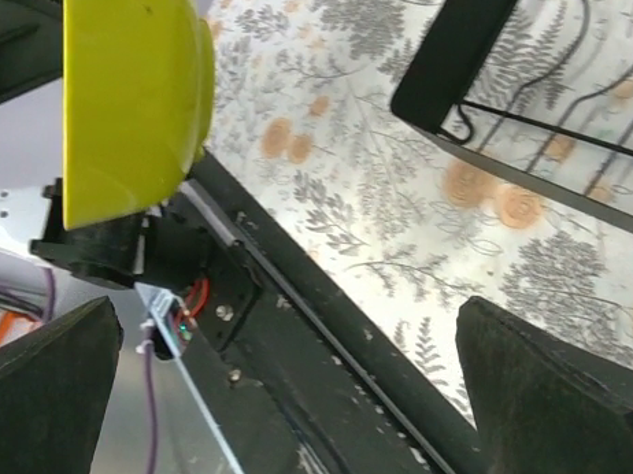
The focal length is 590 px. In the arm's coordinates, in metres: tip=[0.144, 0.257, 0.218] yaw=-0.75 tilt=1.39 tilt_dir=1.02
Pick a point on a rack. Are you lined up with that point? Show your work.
Rack: pixel (632, 74)
Going straight down, the gripper lands at: (615, 397)
Offset right in the image ≈ 0.045 m
Offset up in the image ≈ 0.164 m
Image right, in the arm's axes = (cos(yaw), sin(yaw)) = (cos(-0.75), sin(-0.75)) = (0.732, -0.682)
Image up, in the arm's axes = (-sin(yaw), cos(yaw)) = (0.682, 0.732)
Move = offset right * image right + offset up * image up = 0.045 * (0.732, -0.682) + 0.164 * (0.682, 0.732) = (0.145, 0.089) m
Goal = tip + move = (0.144, 0.257) + (0.145, 0.089) = (0.289, 0.346) m
Distance to move = sqrt(0.145^2 + 0.089^2) = 0.170 m
Lined up (within 0.02 m)? 0.170 >= 0.02, so no
